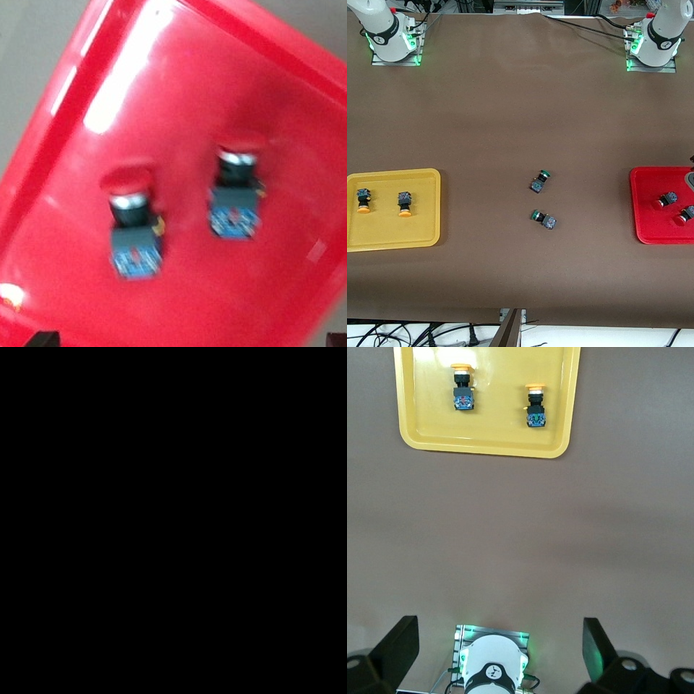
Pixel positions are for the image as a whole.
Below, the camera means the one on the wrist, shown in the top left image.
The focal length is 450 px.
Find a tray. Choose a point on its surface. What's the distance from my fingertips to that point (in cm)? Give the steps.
Where the fingertips would meet: pixel (195, 342), depth ≈ 16.4 cm
Tray: pixel (312, 272), depth ≈ 36.9 cm
Forward = object depth − fingertip depth = 36.9 − 16.4 = 20.5 cm
Right of the fingertips ≈ 8.4 cm
Down from the fingertips ≈ 2.0 cm
Straight-line distance = √(forward² + right² + down²) = √(20.5² + 8.4² + 2.0²) = 22.2 cm
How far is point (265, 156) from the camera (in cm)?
34.8
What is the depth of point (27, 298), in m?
0.368
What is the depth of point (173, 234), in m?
0.361
